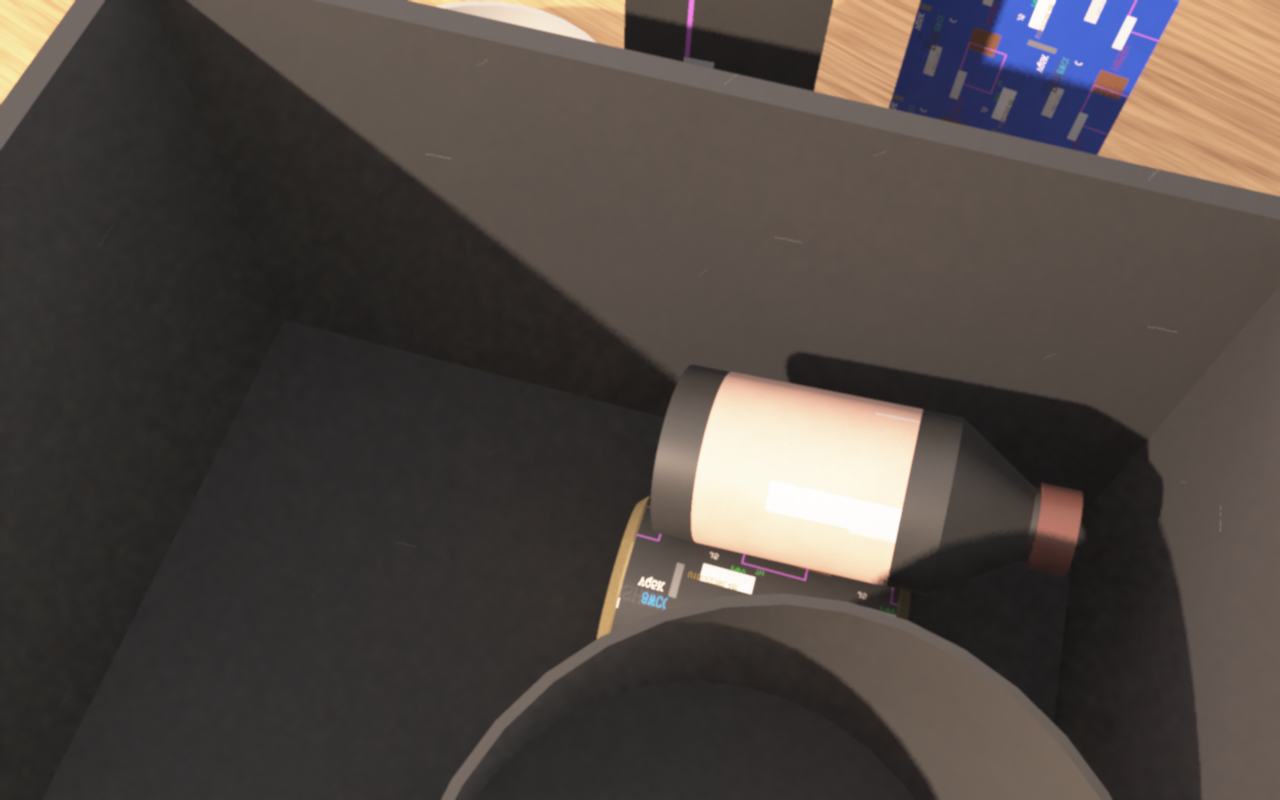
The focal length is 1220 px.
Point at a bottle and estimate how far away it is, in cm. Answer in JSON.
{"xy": [849, 486], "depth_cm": 40.6}
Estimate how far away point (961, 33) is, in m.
0.519
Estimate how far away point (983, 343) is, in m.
0.451
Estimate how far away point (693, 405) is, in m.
0.424
